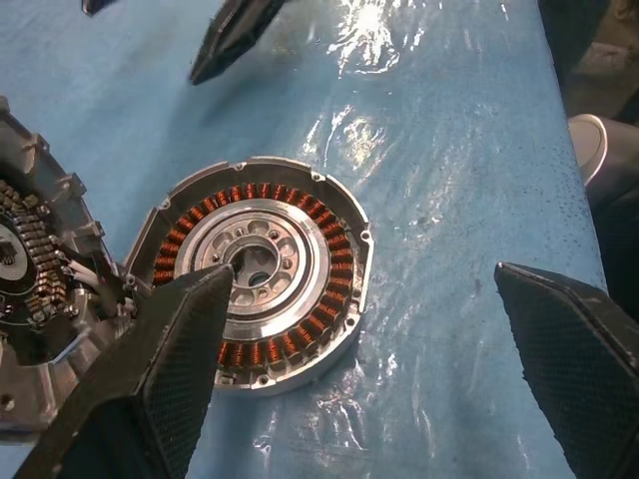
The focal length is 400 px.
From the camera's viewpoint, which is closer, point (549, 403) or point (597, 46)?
point (549, 403)

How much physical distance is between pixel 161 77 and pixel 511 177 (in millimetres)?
224

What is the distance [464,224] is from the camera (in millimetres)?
187

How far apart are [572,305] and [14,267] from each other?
13.1 centimetres

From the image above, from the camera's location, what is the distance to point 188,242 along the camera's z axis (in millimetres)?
154

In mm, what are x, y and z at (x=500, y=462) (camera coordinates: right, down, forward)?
(64, 79, 138)

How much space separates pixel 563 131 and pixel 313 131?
0.14 meters

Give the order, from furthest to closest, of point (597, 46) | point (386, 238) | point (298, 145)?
1. point (597, 46)
2. point (298, 145)
3. point (386, 238)

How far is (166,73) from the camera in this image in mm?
256

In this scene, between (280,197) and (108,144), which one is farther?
(108,144)

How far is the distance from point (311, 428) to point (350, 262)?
64 mm

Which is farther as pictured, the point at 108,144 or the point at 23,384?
the point at 108,144

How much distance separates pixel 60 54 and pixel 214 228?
8.97 inches

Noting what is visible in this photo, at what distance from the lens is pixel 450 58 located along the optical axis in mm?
252

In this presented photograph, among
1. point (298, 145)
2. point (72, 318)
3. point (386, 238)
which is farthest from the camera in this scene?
point (298, 145)

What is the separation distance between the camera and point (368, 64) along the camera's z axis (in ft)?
0.83

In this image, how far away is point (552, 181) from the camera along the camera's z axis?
0.20 m

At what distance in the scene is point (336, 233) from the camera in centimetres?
15.4

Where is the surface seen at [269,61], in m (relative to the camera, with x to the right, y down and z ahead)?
(-0.035, -0.121, 0.258)

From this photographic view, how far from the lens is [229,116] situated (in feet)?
0.77

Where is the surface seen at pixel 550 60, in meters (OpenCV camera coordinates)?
(0.151, -0.121, 0.253)

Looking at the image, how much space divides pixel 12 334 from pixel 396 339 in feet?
0.42

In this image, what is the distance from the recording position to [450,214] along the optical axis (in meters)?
0.19
